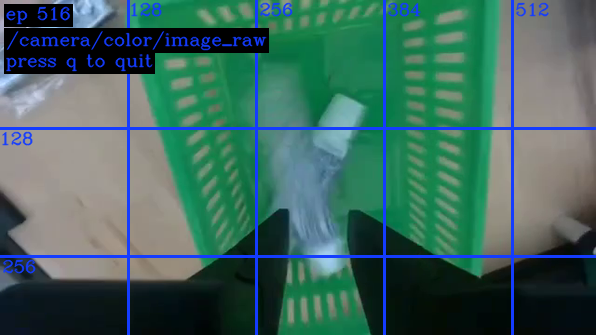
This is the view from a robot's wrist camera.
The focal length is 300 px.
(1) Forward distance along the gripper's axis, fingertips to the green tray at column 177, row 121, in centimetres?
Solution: Around 0.9 centimeters.
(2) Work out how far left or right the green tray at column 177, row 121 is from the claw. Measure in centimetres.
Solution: Left 5.2 centimeters.
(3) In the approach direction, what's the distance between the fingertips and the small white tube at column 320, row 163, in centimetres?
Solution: Around 3.7 centimeters.
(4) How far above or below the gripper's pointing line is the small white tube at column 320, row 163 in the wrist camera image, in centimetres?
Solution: Up 0.8 centimeters.
